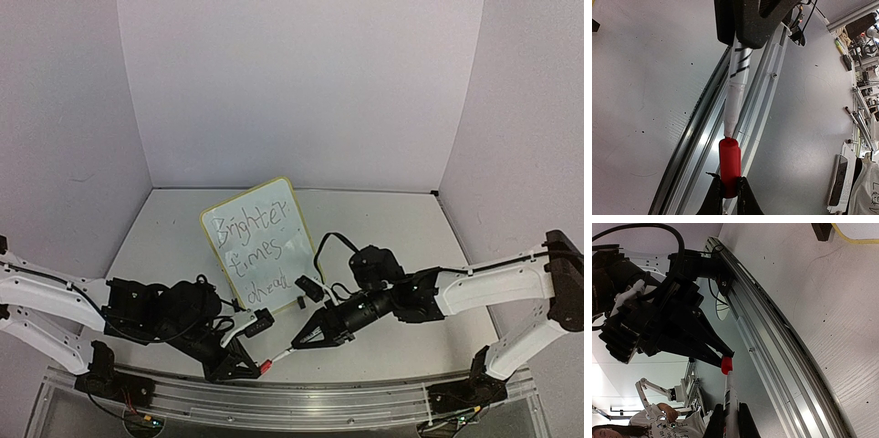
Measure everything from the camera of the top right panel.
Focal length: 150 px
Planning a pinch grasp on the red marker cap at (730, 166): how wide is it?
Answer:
1.2 cm.
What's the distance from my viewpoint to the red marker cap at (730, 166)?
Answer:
8.2 cm.
